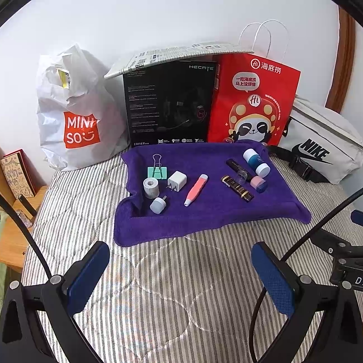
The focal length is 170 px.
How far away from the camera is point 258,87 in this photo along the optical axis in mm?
348

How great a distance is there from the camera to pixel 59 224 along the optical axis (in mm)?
279

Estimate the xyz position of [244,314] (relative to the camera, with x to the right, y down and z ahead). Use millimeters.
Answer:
(95, 194, 184)

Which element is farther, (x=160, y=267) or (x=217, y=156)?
(x=217, y=156)

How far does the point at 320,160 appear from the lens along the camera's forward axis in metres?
0.390

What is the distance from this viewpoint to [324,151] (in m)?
0.370

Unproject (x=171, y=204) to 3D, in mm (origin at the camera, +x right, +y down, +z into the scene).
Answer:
(-19, 43, 323)

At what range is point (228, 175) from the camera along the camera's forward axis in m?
0.387

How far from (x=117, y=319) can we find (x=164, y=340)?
0.075 metres

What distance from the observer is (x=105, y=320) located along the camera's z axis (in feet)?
0.558

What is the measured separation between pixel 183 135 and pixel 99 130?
215 millimetres

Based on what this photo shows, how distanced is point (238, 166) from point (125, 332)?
40.3 centimetres

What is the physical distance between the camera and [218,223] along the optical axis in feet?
0.925

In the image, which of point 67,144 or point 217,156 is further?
point 217,156

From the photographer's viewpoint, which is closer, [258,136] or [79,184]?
[79,184]

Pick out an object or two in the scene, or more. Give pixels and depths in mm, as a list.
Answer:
- white Miniso bag (77, 117): 292 mm
- striped bed (172, 279): 228 mm
- black box (169, 103): 378 mm
- little grey cap (158, 206): 297 mm
- green binder clip (157, 171): 363 mm
- white charger plug (176, 180): 333 mm

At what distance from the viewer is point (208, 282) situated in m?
0.225

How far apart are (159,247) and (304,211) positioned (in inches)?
11.97
